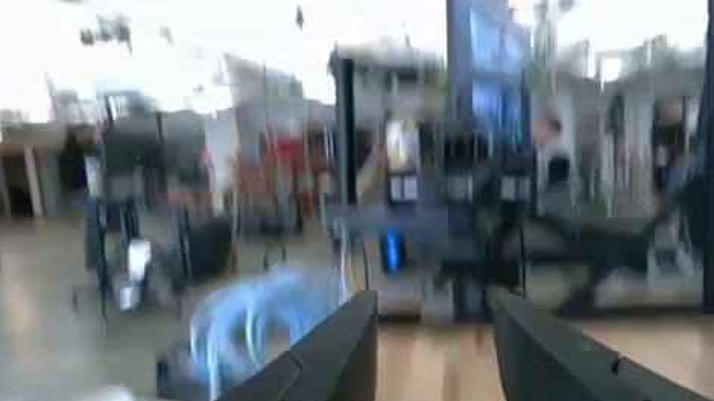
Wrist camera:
the surface at column 263, row 123 depth from viewpoint	3.70 metres
distance from camera to the surface at column 661, row 9	2.82 metres
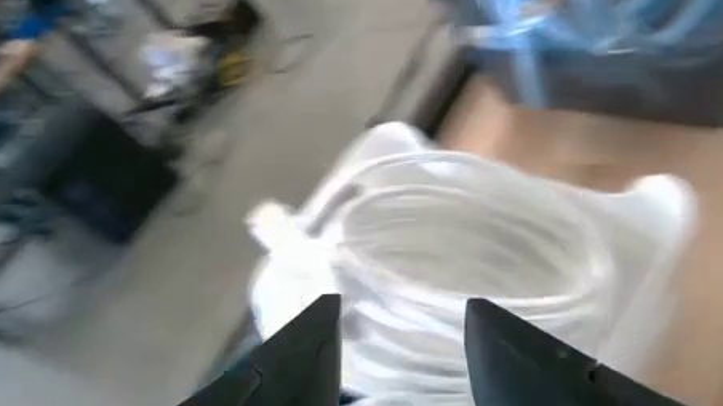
the surface at column 0, row 330 depth from viewpoint	2.47 metres
distance from camera to the surface at column 637, row 34	0.30 metres
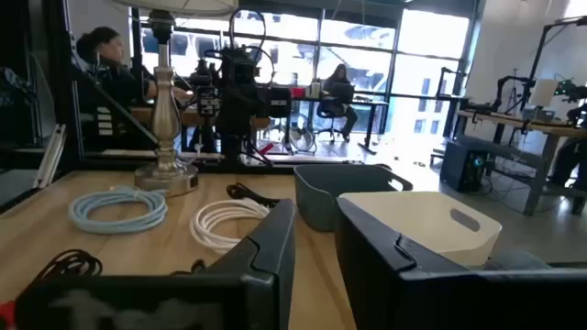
the surface at column 371, row 280 depth from viewpoint	0.07 metres
distance from camera to the surface at column 532, row 42	4.09 metres
